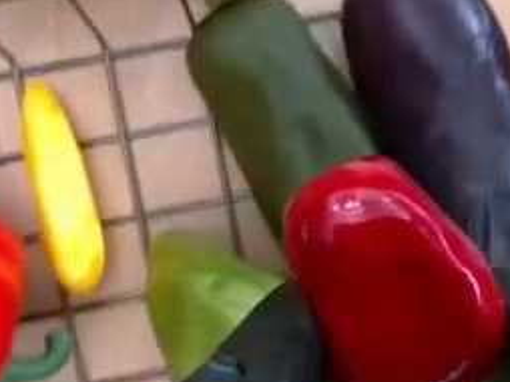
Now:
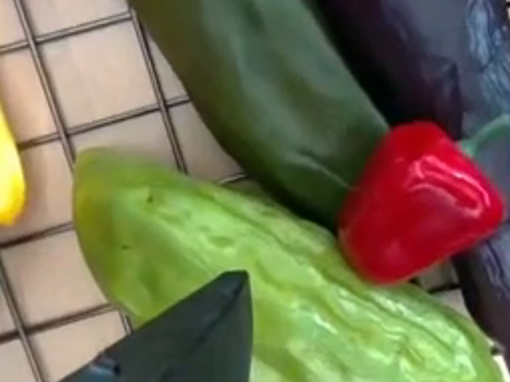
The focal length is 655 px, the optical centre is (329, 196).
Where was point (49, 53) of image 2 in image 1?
[137, 147]
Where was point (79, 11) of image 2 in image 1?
[166, 112]
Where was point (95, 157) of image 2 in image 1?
[168, 242]
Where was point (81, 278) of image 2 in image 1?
[146, 345]
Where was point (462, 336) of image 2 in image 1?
out of view
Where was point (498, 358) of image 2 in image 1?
out of view
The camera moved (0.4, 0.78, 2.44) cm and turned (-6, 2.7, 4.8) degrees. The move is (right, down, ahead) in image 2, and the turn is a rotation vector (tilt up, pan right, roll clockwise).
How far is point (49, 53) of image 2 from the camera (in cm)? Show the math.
In image 1: (137, 147)
Lens distortion: small
Without the rotation = (137, 147) rotated by (6, -2.7, -4.8) degrees = (94, 94)
Disparity in x = 94 - 49 = 45 px
Pixels from centre = 94 - 329 = -235 px
Depth = (focal length × move right - pixels from centre × move ahead) / disparity = (655 × 0.4 - (-235) × 2.44) / 45 = (262 - (-573.4)) / 45 = 835.4 / 45 = 18.6 cm
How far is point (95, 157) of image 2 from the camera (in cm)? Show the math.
In image 1: (168, 242)
Lens distortion: small
Without the rotation = (168, 242) rotated by (6, -2.7, -4.8) degrees = (137, 188)
Disparity in x = 137 - 95 = 42 px
Pixels from centre = 137 - 329 = -192 px
Depth = (focal length × move right - pixels from centre × move ahead) / disparity = (655 × 0.4 - (-192) × 2.44) / 42 = (262 - (-468.48)) / 42 = 730.48 / 42 = 17.4 cm
